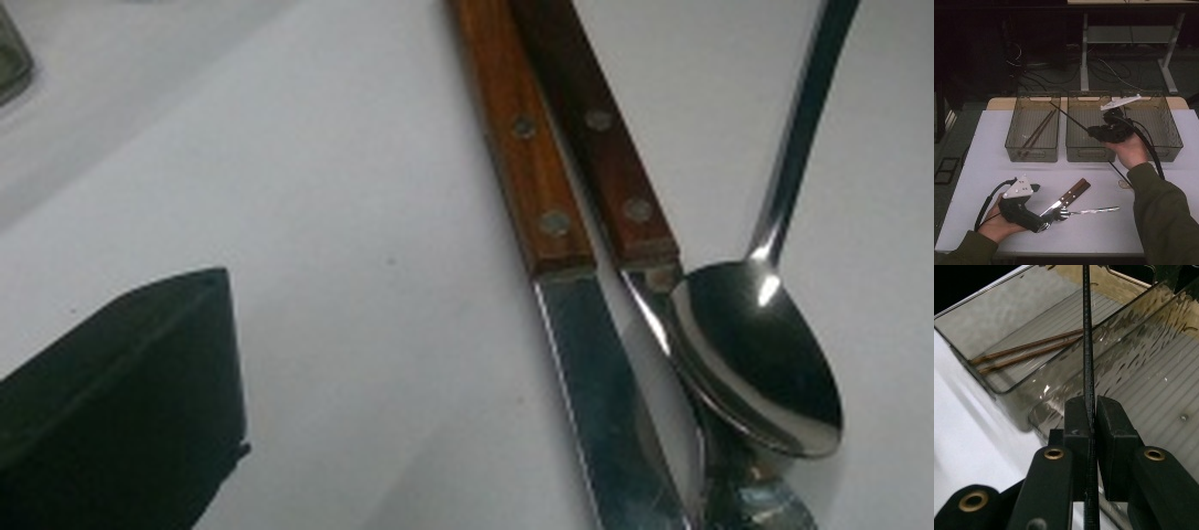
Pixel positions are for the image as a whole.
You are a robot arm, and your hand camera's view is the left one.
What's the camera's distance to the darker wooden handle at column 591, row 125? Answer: 6.5 inches.
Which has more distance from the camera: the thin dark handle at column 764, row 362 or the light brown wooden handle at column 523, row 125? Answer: The light brown wooden handle.
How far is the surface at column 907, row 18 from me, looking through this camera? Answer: 8.2 inches.
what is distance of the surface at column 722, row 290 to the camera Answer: 5.5 inches.
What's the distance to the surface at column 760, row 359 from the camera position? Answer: 4.9 inches.
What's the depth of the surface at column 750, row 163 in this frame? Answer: 6.8 inches.
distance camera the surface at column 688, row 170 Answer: 6.8 inches.
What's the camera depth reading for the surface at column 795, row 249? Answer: 6.2 inches.
